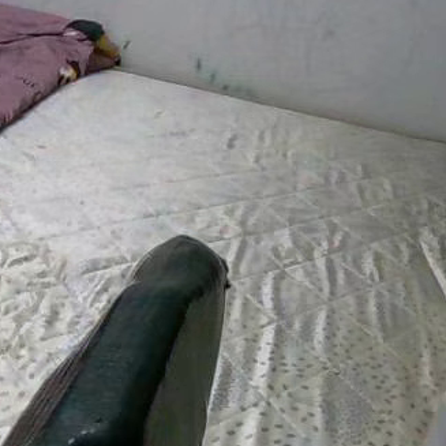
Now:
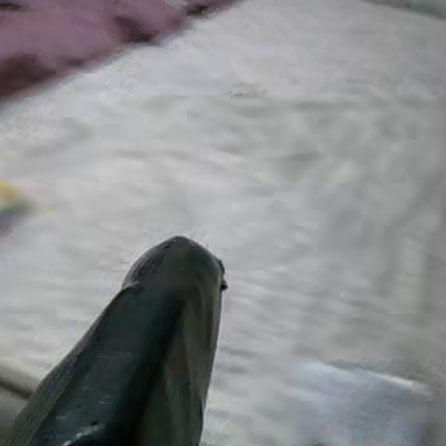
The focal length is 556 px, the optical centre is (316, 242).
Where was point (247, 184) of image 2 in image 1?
[10, 402]
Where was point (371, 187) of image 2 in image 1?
hidden
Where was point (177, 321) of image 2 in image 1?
on the gripper
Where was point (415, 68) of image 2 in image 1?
[219, 184]
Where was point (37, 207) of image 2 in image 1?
out of view
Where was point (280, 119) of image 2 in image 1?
[62, 290]
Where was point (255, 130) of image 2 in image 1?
[31, 312]
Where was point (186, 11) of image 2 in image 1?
out of view
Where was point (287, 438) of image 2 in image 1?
out of view
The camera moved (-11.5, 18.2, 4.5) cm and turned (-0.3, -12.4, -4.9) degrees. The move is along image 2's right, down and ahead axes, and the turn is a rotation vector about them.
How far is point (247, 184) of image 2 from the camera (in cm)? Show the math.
In image 1: (10, 402)
Lens distortion: small
Corrected for the turn = (10, 402) rotated by (0.3, 12.4, 4.9) degrees = (141, 365)
Disparity in y = 365 − 184 = 181 px
Pixels from centre = 365 − 242 = 123 px
Depth = (focal length × move down − pixels from centre × move ahead) ÷ disparity = (556 × 18.2 − 123 × 4.5) ÷ 181 = (10119.2 − 553.5) ÷ 181 = 9565.7 ÷ 181 = 52.8 cm
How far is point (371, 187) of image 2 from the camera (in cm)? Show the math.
In image 1: hidden, so can't triangulate
Estimated depth ≈ 56.3 cm
